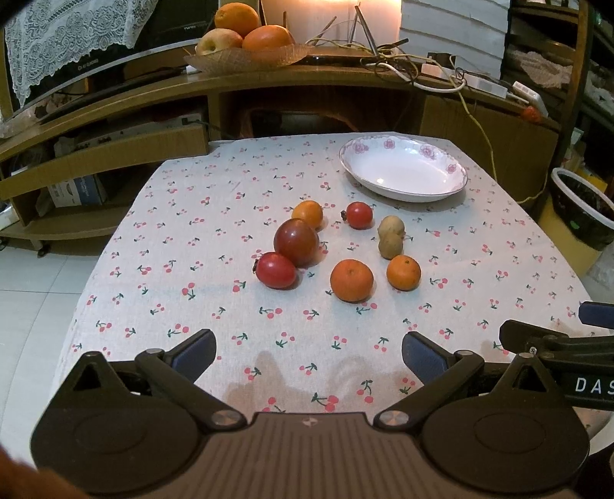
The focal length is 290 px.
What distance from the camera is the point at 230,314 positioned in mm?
229

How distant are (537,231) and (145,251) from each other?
504 mm

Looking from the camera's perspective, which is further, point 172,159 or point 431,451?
point 172,159

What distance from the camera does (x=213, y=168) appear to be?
1.367ft

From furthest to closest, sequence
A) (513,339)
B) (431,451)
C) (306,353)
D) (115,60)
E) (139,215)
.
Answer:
1. (115,60)
2. (139,215)
3. (306,353)
4. (513,339)
5. (431,451)

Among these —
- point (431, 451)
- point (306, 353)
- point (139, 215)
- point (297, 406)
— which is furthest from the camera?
point (139, 215)

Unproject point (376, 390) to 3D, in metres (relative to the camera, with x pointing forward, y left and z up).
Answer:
(0.184, -0.047, -0.088)

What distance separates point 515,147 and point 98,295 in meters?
0.829

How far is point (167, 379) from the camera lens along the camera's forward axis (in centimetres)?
7.2

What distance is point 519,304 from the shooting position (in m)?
0.228

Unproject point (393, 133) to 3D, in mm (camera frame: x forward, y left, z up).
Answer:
(499, -165, 257)

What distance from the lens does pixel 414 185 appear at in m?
0.365

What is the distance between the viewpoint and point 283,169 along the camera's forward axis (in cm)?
40.5

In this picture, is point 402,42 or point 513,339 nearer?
point 513,339

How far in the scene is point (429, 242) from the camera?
0.293 m

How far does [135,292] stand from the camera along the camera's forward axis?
0.782 feet

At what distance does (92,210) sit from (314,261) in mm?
668

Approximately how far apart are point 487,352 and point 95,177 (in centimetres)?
82.7

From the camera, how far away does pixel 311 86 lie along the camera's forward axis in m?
0.544

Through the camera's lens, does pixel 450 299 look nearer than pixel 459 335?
No

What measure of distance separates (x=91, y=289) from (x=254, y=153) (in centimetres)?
33.0

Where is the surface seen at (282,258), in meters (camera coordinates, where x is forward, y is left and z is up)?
(0.240, 0.022, 0.006)

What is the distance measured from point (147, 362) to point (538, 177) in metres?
0.876
